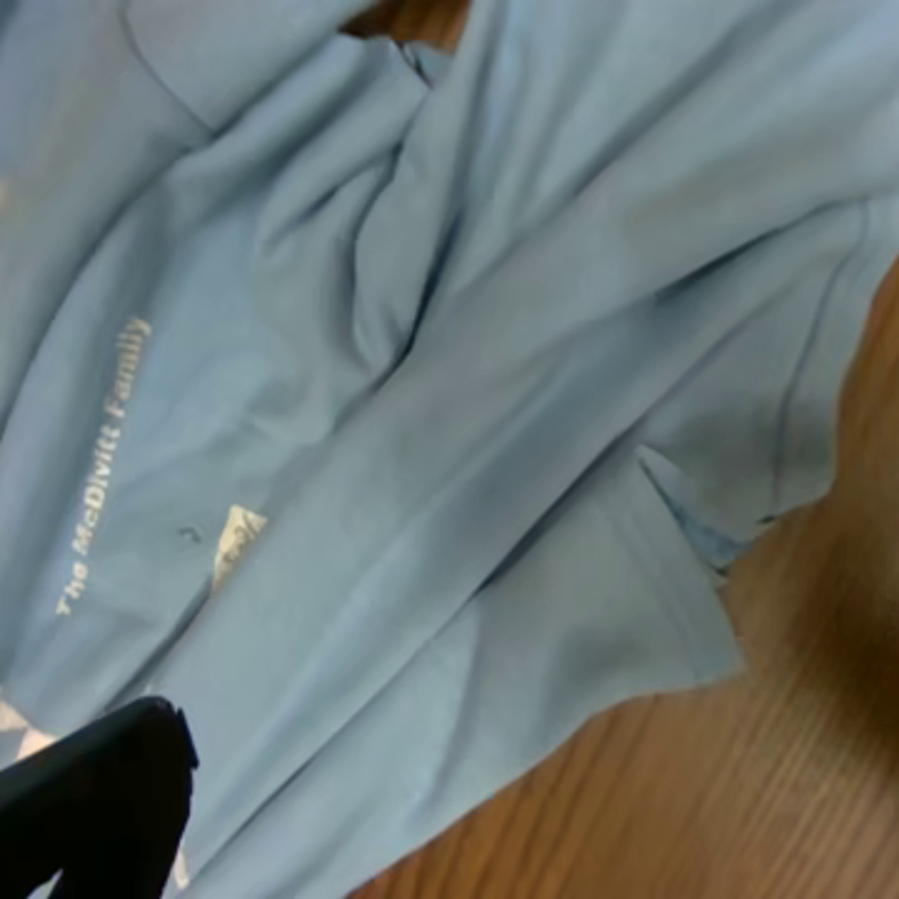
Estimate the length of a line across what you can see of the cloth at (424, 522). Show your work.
True size ≈ 24.8 cm
Edge pixels: (424, 58), (424, 837)
Apparent size = 837 - 58 = 779 px
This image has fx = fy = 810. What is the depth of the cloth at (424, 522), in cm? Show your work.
Distance from the camera = focal length × true size / apparent size = 810 × 24.8 / 779 = 25.8 cm
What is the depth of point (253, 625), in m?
0.260
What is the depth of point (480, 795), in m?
0.268
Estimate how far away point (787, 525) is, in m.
0.257
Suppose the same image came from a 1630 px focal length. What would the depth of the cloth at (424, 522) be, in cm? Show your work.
Distance from the camera = focal length × true size / apparent size = 1630 × 24.8 / 779 = 51.9 cm
